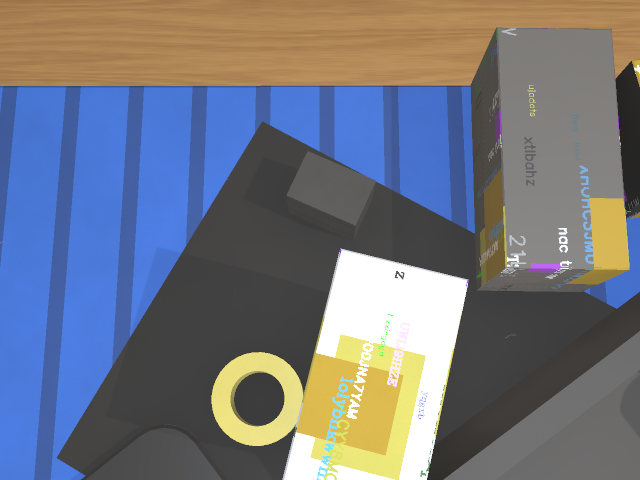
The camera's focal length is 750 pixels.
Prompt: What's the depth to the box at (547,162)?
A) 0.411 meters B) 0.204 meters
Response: A

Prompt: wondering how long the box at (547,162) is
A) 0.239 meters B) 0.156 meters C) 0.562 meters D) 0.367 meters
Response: B

